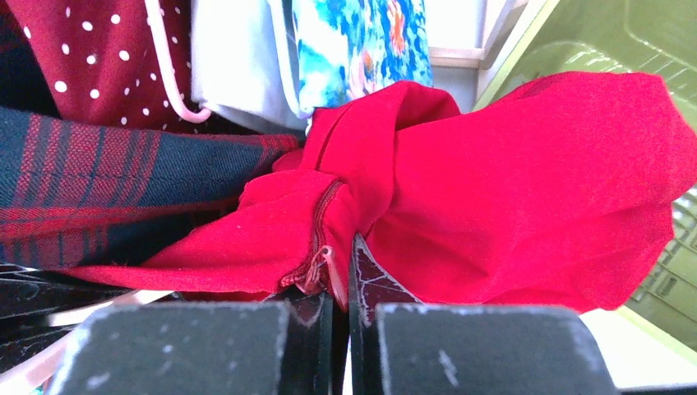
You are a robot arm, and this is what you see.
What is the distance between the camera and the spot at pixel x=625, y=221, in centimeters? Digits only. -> 17.1
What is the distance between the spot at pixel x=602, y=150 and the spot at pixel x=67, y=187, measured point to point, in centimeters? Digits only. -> 22.0
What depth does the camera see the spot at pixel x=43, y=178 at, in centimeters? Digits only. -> 12.2
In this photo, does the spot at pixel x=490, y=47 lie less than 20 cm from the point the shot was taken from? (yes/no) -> No.
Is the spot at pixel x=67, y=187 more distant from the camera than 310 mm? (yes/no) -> No.
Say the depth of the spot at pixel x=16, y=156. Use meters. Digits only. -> 0.116
